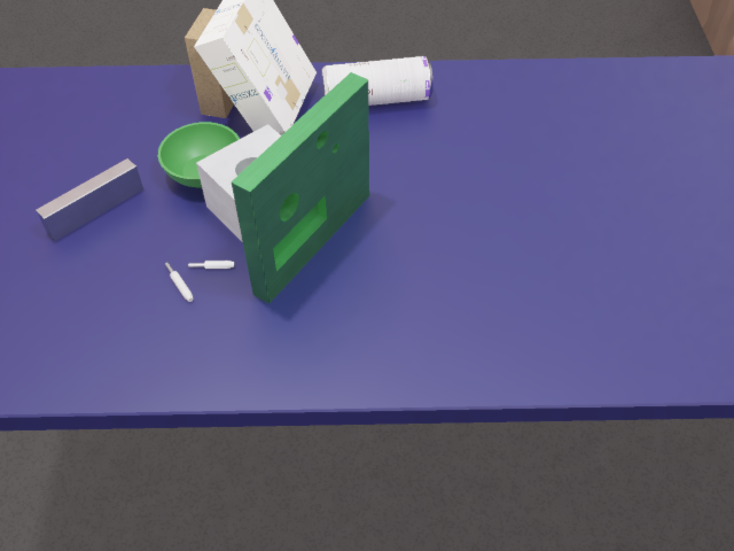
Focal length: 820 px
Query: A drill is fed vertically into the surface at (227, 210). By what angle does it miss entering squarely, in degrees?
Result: 90°.
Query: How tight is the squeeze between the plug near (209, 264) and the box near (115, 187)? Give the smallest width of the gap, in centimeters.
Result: 13.1 centimetres.
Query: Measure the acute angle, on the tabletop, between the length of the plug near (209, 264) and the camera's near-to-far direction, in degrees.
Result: 90°.
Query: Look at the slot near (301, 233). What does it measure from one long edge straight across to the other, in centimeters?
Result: 3.6 centimetres.
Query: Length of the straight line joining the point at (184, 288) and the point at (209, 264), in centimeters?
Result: 4.0 centimetres.
